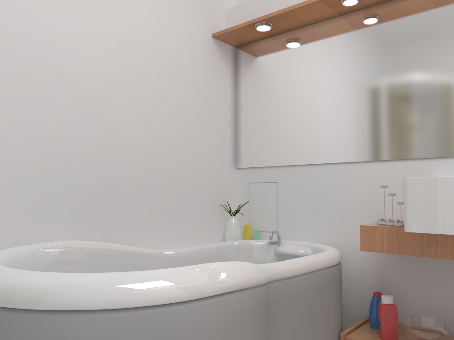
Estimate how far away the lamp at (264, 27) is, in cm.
250.1
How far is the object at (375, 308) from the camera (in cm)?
202.4
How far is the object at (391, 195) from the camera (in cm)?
191.5
